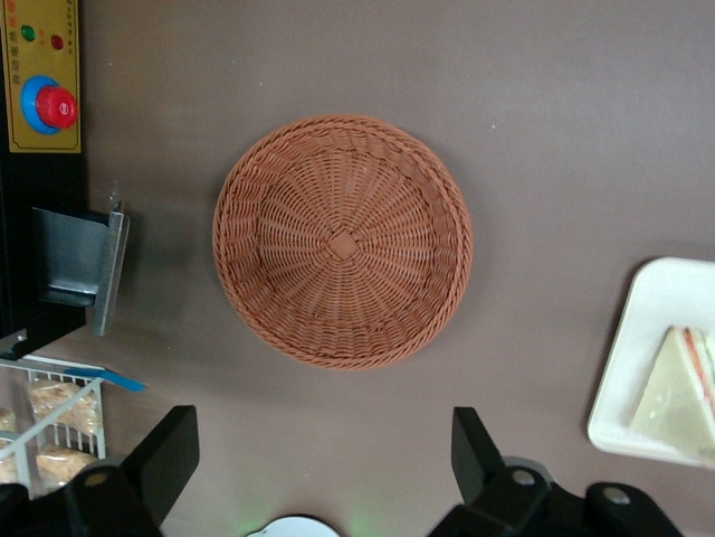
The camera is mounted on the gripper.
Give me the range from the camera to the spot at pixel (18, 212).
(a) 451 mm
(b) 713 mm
(a)

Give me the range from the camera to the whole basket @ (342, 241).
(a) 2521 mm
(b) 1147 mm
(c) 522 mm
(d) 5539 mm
(c)

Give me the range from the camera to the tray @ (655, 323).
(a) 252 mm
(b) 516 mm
(b)

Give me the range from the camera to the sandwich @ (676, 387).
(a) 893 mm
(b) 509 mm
(b)

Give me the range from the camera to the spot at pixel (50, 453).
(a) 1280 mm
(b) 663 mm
(b)

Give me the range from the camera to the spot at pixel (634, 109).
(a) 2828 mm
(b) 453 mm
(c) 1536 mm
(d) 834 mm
(b)

